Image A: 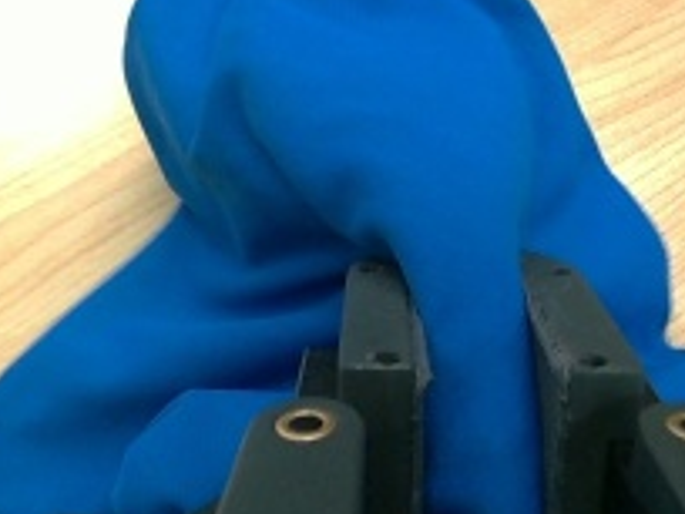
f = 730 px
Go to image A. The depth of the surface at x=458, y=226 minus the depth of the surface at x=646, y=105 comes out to -10.0 centimetres.
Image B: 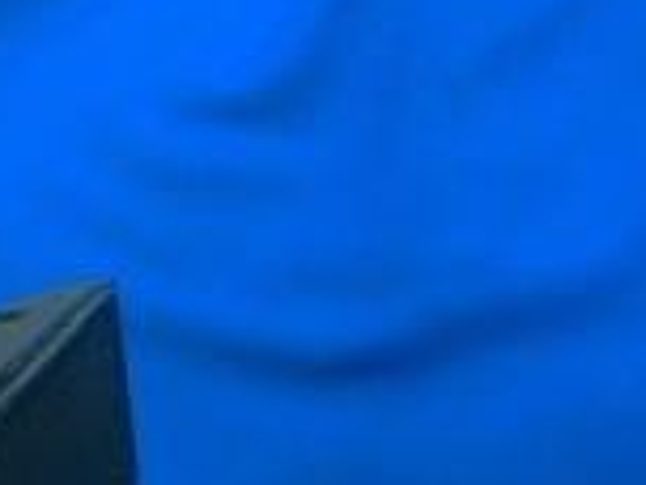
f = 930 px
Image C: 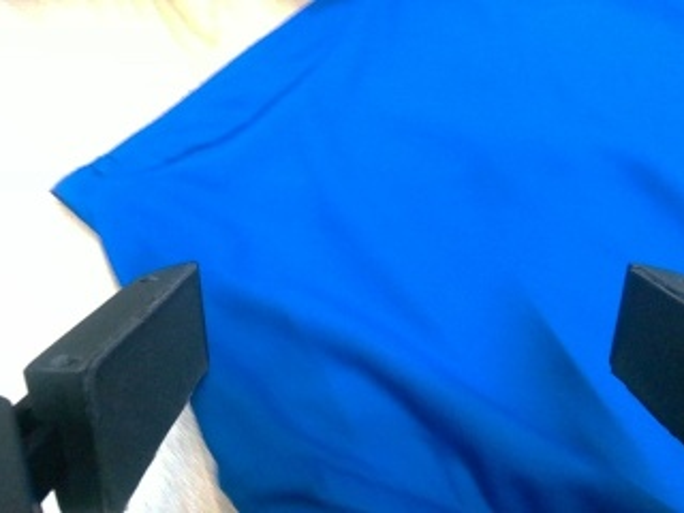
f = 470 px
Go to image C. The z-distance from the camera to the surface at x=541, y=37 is 17.3 centimetres.
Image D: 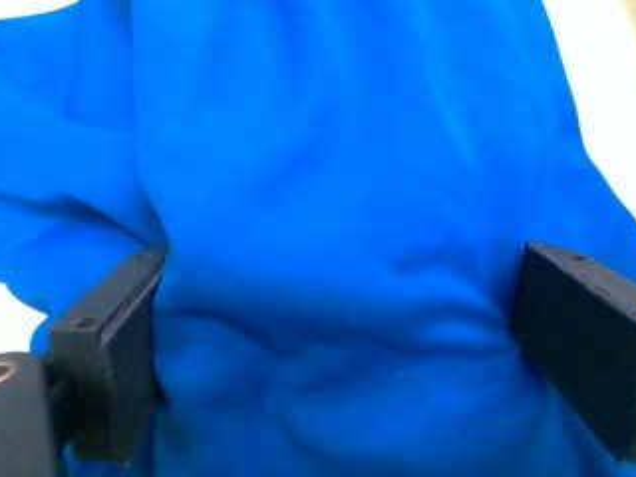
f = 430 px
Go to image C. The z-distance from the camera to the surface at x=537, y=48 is 17.1 centimetres.
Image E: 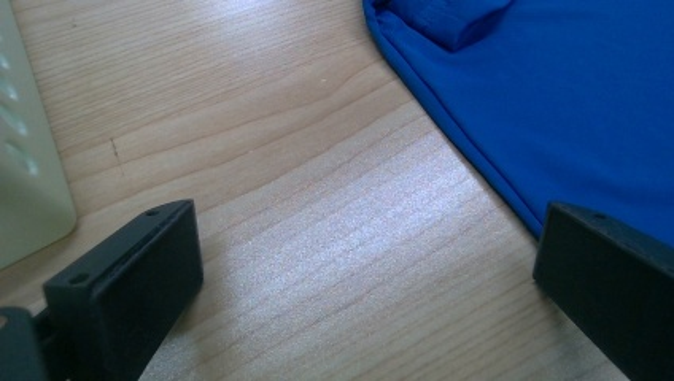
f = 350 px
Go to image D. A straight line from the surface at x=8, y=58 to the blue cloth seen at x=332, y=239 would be 8.1 centimetres long.
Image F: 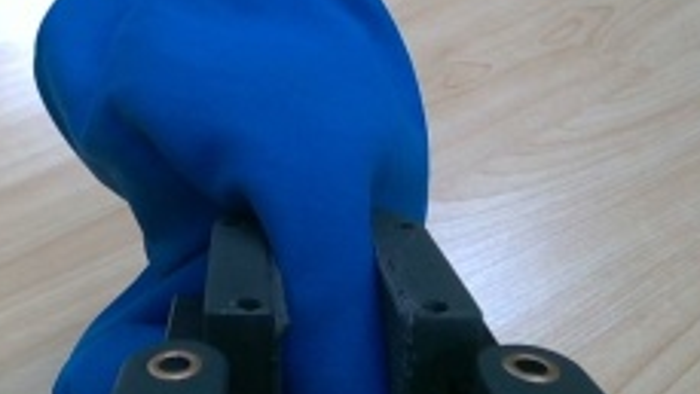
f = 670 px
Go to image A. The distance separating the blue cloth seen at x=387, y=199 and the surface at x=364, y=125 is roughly 1.2 centimetres.
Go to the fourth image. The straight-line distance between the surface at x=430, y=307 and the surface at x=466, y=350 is 1.1 centimetres.
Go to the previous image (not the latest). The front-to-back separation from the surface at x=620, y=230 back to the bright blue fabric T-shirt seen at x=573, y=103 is 5.6 centimetres.
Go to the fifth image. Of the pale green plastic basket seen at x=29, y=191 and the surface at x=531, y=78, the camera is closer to the pale green plastic basket seen at x=29, y=191.
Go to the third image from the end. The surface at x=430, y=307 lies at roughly 7.7 centimetres from the camera.
